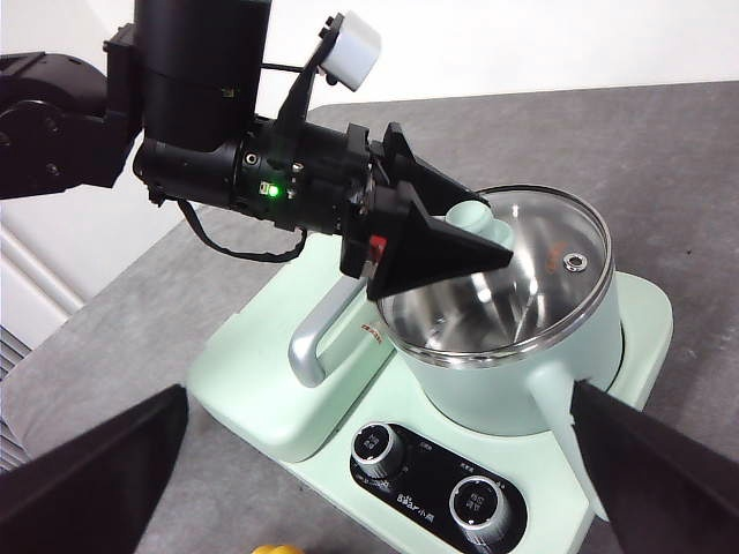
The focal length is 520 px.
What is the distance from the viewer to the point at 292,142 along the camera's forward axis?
267 millimetres

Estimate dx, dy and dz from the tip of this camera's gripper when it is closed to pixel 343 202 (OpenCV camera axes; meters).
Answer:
(-0.020, -0.069, 0.160)

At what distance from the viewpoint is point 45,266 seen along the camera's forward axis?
1357 millimetres

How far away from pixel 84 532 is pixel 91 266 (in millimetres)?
1521

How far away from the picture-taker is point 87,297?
4.754 feet

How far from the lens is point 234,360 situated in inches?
18.17

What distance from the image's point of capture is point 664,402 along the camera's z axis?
0.382 meters

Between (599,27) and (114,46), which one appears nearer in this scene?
(114,46)

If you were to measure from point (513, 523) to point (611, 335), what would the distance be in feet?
0.421

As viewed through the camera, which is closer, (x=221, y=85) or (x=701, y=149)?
(x=221, y=85)

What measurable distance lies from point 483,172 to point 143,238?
109.5cm

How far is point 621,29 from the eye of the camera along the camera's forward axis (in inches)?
25.78

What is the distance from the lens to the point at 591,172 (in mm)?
599

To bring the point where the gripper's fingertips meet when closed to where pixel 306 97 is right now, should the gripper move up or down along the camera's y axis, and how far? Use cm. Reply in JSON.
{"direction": "up", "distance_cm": 11.7}

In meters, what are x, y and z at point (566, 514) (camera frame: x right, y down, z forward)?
(0.108, 0.138, 0.303)

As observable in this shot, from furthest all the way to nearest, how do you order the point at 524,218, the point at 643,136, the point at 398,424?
the point at 643,136 > the point at 398,424 > the point at 524,218

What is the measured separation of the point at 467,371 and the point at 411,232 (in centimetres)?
9.0

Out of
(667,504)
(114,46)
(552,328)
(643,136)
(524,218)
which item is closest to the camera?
(667,504)

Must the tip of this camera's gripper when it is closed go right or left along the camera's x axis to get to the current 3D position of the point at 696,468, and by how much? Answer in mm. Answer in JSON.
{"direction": "right", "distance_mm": 49}

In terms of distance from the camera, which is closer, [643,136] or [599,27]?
[643,136]

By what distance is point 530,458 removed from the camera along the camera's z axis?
0.333 metres

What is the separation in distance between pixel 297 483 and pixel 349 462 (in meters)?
0.101

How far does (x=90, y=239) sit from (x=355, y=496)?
1290 mm

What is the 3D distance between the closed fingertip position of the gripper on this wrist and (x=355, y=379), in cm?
29.5

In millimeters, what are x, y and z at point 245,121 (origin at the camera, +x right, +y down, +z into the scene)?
(-70, -80, 272)

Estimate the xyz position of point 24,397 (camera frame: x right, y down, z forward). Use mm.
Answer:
(-492, 170, 725)

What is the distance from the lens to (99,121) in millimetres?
257
